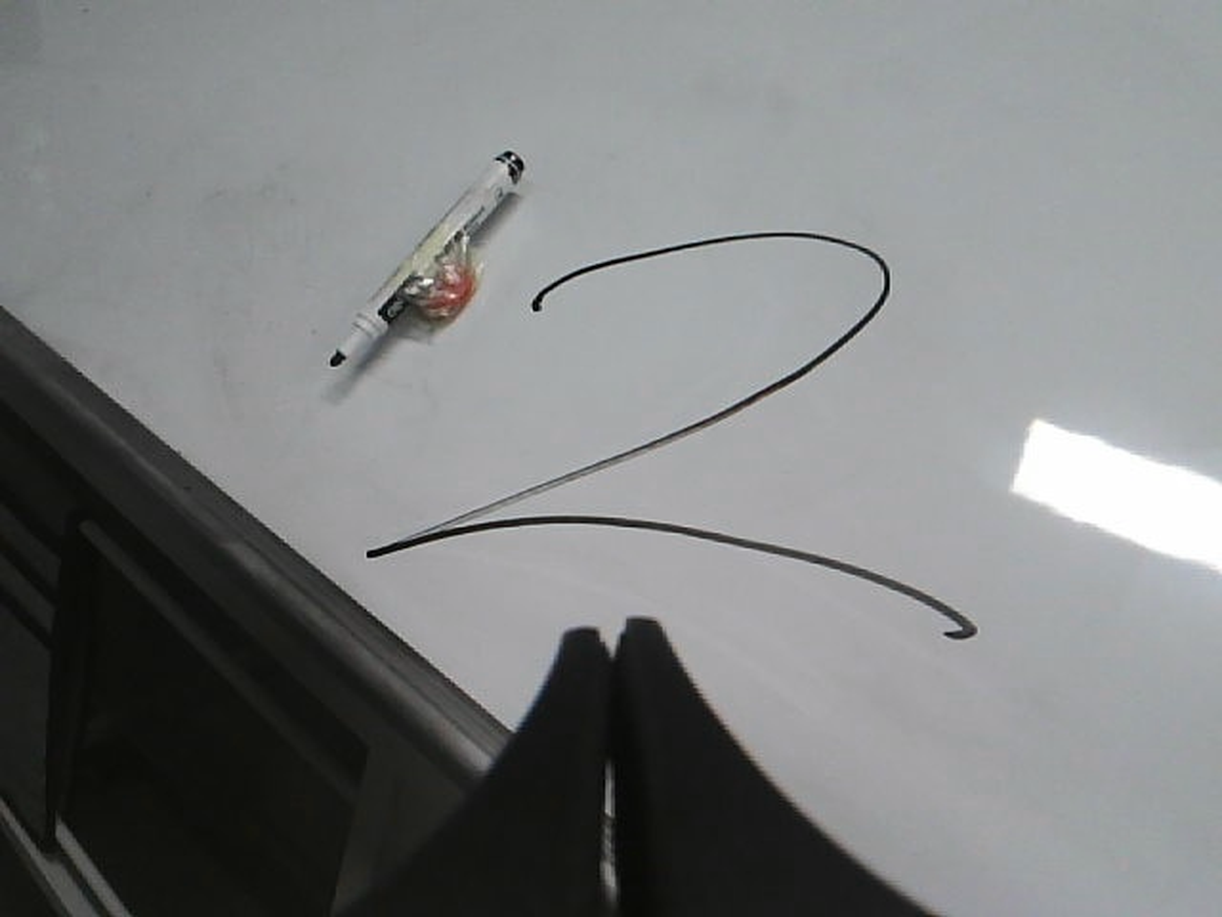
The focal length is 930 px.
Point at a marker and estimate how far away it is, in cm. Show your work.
Location: (409, 281)
Endpoints: (334, 366), (520, 158)
Apparent size = √((520 − 334)² + (366 − 158)²) = 279 px
Physical size ≈ 13.6 cm
Depth = focal length × physical size ÷ apparent size = 930 × 13.6 ÷ 279 = 45.3 cm
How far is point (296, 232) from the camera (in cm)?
50.9
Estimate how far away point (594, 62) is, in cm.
50.9
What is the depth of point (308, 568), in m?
0.397
